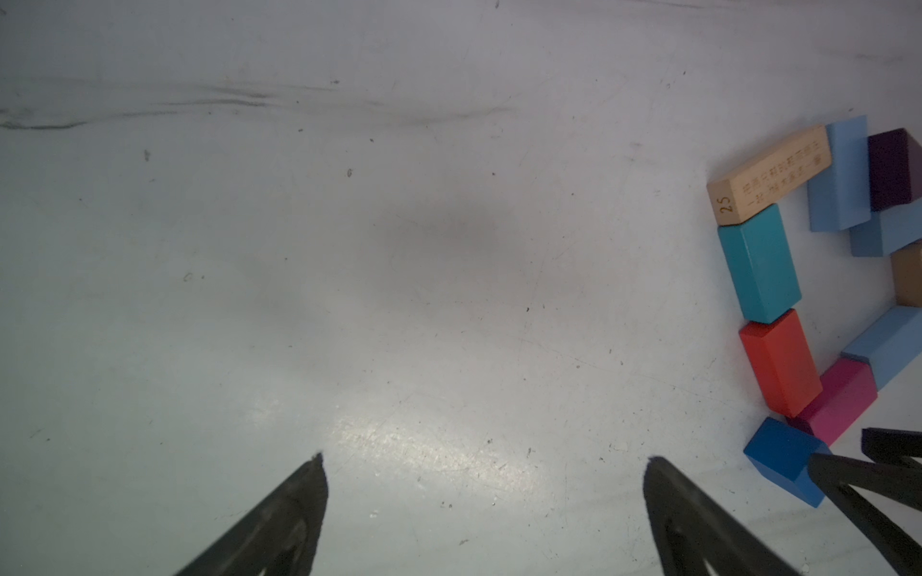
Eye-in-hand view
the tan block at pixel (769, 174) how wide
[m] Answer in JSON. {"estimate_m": 0.03}
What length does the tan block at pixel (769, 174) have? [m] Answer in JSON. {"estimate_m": 0.08}
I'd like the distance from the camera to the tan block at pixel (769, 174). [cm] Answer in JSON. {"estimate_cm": 18}
